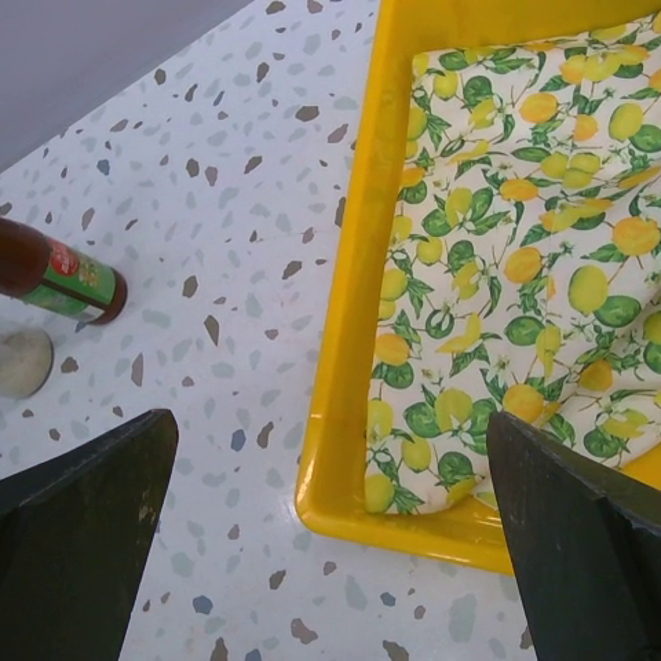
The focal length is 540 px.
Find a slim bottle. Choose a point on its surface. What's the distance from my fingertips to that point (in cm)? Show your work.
Where the fingertips would meet: at (330, 423), depth ≈ 14.8 cm
Slim bottle: at (7, 255), depth ≈ 35.7 cm
Ahead = object depth - fingertip depth = 35.7 - 14.8 = 20.9 cm
Right of the fingertips ≈ -22.8 cm
Down from the fingertips ≈ -7.8 cm
Distance = √(ahead² + right² + down²) = √(20.9² + (-22.8)² + (-7.8)²) = 31.9 cm
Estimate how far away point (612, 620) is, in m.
0.078
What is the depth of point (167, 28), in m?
0.521
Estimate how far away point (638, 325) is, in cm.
31.0
